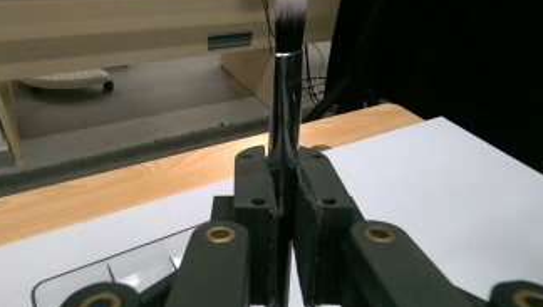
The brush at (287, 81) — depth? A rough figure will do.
Around 9 cm
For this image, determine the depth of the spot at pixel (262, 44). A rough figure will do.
Around 165 cm
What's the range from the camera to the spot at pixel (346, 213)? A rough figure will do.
Around 8 cm
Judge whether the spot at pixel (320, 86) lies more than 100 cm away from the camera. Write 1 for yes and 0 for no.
1
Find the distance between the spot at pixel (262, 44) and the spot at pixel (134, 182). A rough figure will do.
Around 132 cm
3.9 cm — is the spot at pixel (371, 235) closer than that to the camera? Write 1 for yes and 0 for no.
0
